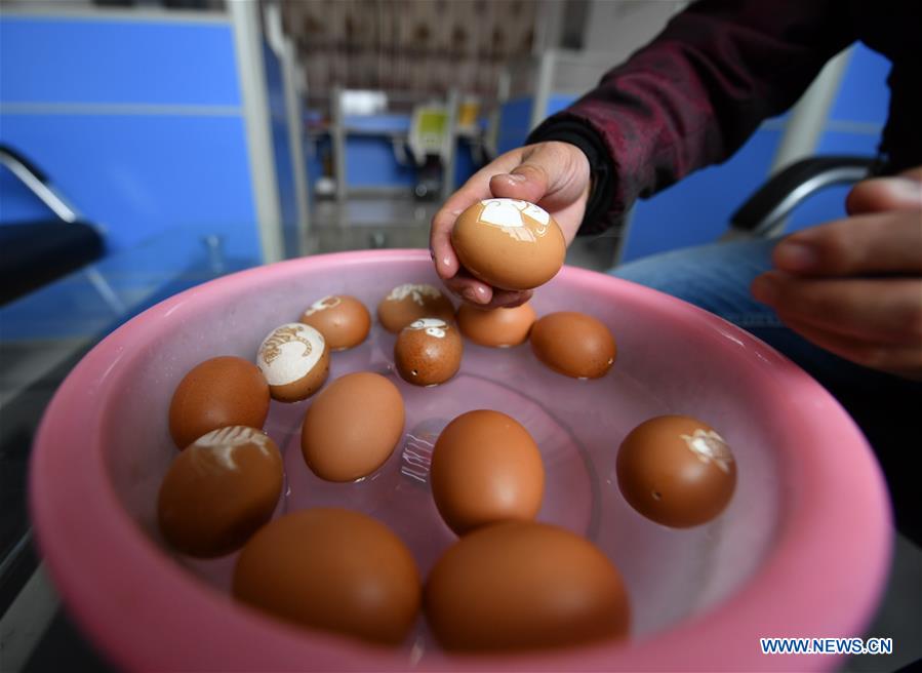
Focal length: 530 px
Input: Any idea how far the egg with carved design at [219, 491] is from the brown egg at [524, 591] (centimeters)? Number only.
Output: 10.6
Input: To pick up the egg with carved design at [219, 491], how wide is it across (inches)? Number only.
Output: 1.5
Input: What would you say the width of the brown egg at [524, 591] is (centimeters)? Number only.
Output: 3.6
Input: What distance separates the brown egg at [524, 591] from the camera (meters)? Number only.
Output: 0.148
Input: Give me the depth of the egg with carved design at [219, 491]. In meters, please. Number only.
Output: 0.180
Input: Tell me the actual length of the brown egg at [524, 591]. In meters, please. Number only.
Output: 0.057
